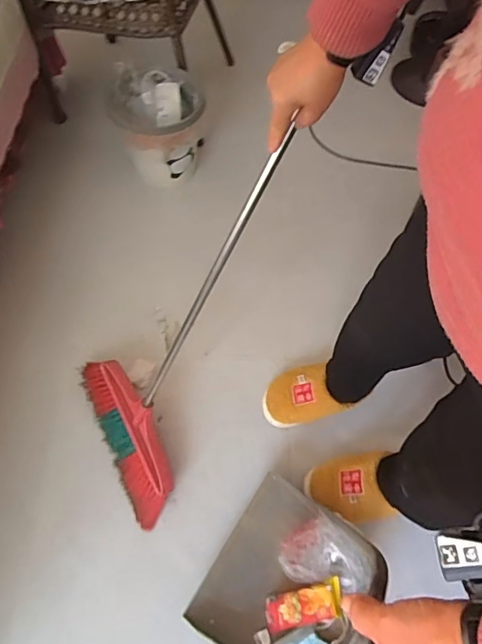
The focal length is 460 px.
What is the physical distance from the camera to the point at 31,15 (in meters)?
1.274

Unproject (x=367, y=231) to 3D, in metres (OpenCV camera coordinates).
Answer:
(0.440, -0.316, 1.547)

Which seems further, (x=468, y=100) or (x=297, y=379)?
(x=297, y=379)

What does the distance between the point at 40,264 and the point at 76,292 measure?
0.410 ft

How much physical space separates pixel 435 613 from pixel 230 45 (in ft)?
6.255

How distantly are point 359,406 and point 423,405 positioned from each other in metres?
0.151

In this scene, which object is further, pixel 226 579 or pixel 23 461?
pixel 23 461

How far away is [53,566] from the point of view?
1005 mm

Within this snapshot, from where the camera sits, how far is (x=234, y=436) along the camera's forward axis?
114.7 centimetres

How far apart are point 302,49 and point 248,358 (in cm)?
79.8

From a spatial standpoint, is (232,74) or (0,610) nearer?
(0,610)

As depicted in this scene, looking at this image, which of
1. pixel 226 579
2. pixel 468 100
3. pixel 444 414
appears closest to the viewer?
pixel 468 100

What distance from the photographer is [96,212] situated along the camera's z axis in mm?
1443

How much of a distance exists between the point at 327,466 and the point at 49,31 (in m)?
1.470

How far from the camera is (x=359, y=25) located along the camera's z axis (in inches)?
15.79

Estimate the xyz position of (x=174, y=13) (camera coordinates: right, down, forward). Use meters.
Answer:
(-0.196, -0.911, 1.283)

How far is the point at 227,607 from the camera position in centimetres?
91.4

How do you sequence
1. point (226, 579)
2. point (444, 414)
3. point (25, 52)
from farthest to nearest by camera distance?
1. point (25, 52)
2. point (226, 579)
3. point (444, 414)

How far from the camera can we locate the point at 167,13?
1272mm

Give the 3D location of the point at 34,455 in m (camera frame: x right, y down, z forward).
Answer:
(-0.452, 0.288, 1.080)

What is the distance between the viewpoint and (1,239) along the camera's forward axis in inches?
50.15

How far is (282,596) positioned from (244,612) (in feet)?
0.266

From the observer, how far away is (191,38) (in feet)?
5.011
